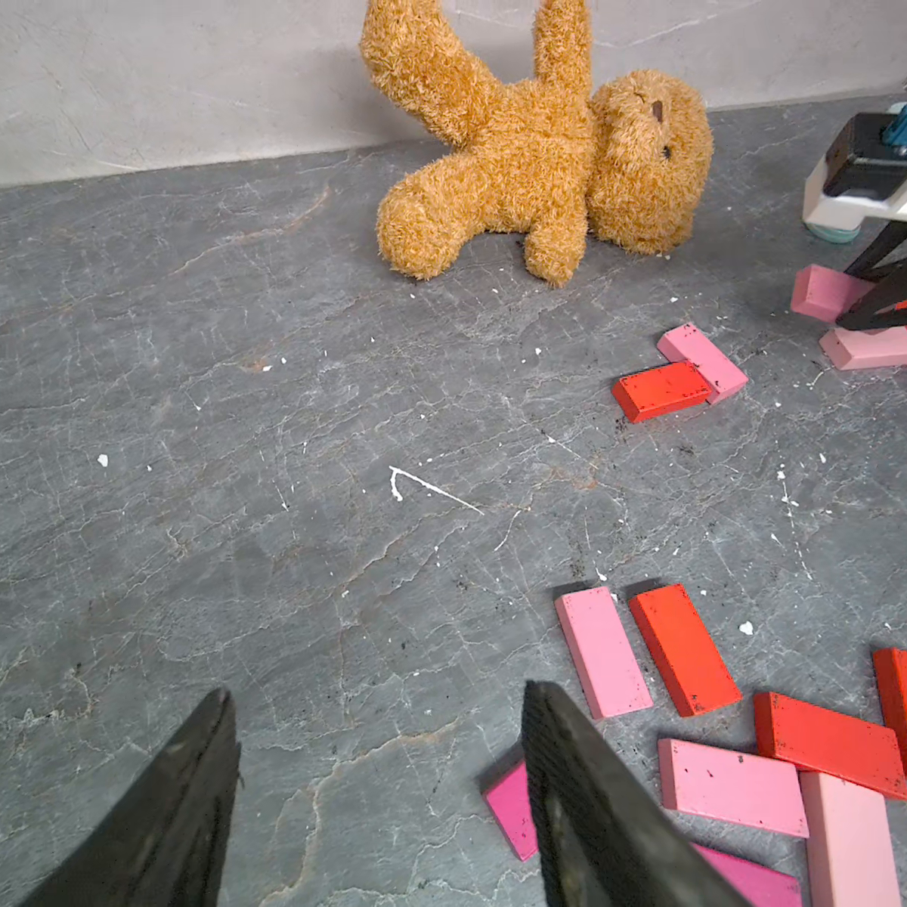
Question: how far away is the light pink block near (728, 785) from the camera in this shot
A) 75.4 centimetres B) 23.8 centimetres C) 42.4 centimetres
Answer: B) 23.8 centimetres

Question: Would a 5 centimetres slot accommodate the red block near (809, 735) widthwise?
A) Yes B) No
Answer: A) Yes

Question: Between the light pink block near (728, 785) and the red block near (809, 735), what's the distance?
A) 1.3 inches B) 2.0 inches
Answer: B) 2.0 inches

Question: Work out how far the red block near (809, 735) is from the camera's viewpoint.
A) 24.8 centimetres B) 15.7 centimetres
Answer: A) 24.8 centimetres

